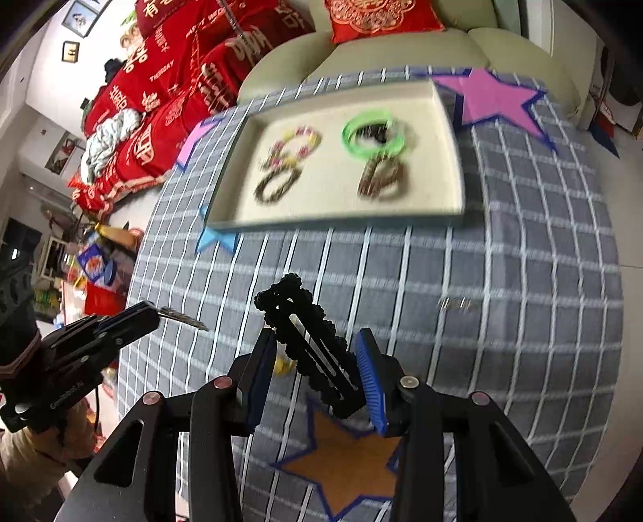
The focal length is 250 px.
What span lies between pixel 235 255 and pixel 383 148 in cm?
21.9

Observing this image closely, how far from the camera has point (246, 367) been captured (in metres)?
0.087

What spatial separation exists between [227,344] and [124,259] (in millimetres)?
733

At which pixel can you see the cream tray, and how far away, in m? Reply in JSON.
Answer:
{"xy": [450, 133], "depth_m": 0.192}

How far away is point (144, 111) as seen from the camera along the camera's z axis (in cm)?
125.7

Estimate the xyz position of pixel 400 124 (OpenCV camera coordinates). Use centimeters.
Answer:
(10.5, -18.4, 25.1)

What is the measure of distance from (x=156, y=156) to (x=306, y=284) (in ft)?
4.782

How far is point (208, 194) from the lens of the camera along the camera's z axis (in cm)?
36.1

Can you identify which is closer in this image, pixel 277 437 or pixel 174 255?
pixel 277 437

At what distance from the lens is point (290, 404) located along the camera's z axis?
8.54 inches

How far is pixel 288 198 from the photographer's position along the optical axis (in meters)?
0.281

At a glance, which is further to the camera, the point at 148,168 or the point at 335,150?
the point at 148,168

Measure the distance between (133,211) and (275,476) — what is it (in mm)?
2383

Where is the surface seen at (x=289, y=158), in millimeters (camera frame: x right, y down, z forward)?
(-34, -154, 300)

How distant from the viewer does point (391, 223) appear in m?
0.214

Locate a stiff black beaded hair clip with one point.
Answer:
(310, 341)

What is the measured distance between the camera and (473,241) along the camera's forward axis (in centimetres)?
19.0

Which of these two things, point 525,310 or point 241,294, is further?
point 241,294

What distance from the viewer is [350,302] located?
0.731 feet
